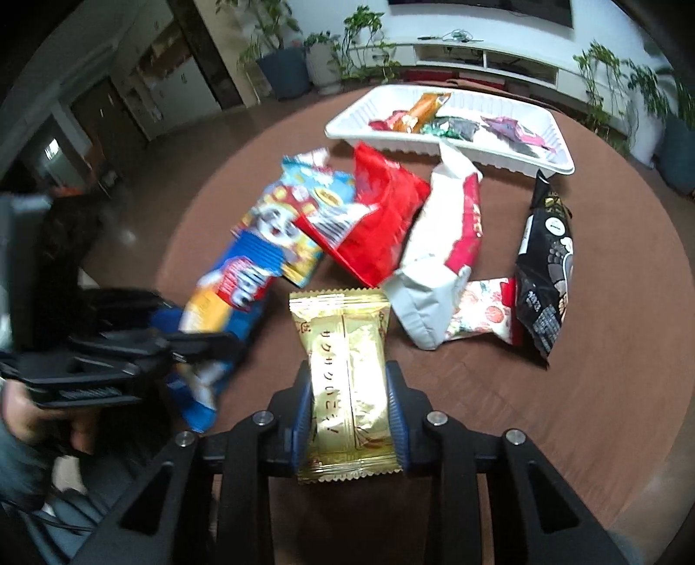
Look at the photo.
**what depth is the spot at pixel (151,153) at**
Roughly 102 in.

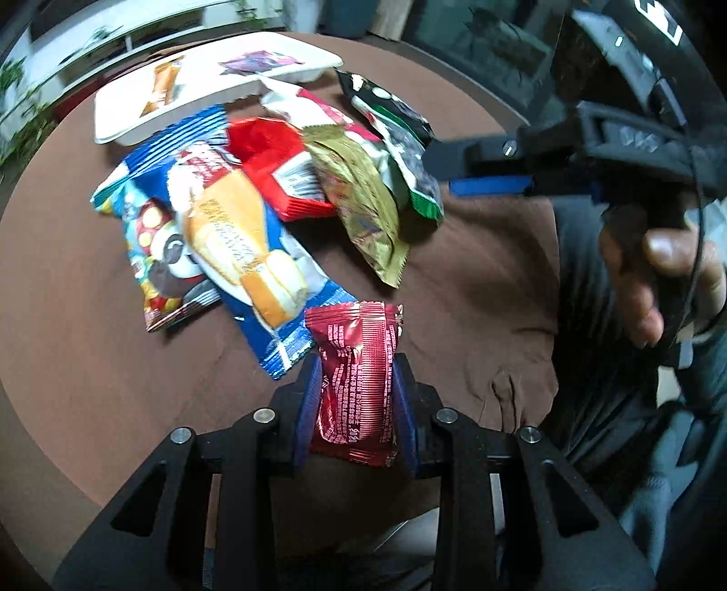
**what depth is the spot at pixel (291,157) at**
Roughly 7 in.

